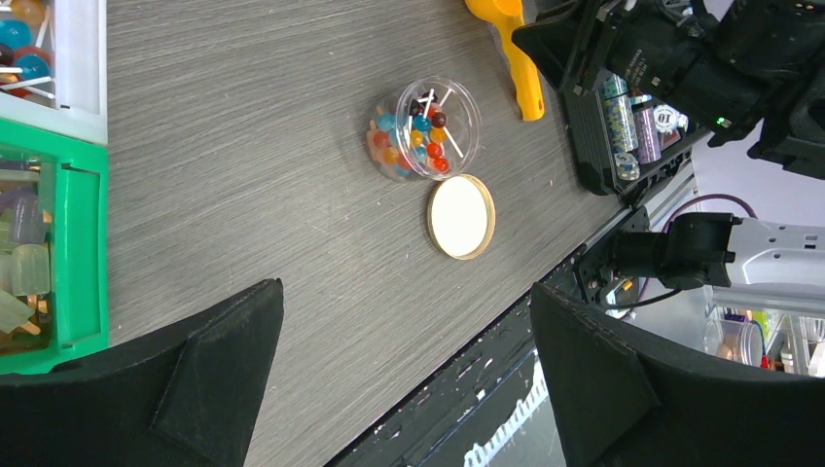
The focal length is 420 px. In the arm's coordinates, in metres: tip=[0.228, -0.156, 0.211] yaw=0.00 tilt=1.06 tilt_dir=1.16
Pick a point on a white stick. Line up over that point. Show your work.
White stick: pixel (47, 78)
Going straight down, the gripper lands at: (252, 271)
Gap right in the picture ≈ -0.116 m
Gap up in the picture ≈ 0.105 m
Picture right, in the arm's axes = (cos(yaw), sin(yaw)) = (cos(0.00), sin(0.00)) = (1.000, 0.000)
Picture up, in the arm's axes = (-sin(yaw), cos(yaw)) = (0.000, 1.000)
Move = gap right × picture right + gap up × picture up = -0.116 × (1.000, 0.000) + 0.105 × (0.000, 1.000) = (-0.116, 0.105) m
Goal = tip + move = (0.228, -0.156) + (-0.116, 0.105) = (0.112, -0.051) m
Length of the move = √((-0.116)² + 0.105²) = 0.156 m
Lined up before moving (within 0.02 m)? 0.156 ≥ 0.02, so no
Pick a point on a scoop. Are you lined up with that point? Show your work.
Scoop: pixel (508, 18)
Going straight down, the gripper lands at: (252, 271)
Gap right in the picture ≈ 0.228 m
Gap up in the picture ≈ 0.247 m
Picture right, in the arm's axes = (cos(yaw), sin(yaw)) = (cos(0.00), sin(0.00)) = (1.000, 0.000)
Picture up, in the arm's axes = (-sin(yaw), cos(yaw)) = (0.000, 1.000)
Move = gap right × picture right + gap up × picture up = 0.228 × (1.000, 0.000) + 0.247 × (0.000, 1.000) = (0.228, 0.247) m
Goal = tip + move = (0.228, -0.156) + (0.228, 0.247) = (0.456, 0.091) m
Length of the move = √(0.228² + 0.247²) = 0.336 m
Lined up (within 0.02 m)? 0.336 ≥ 0.02, so no
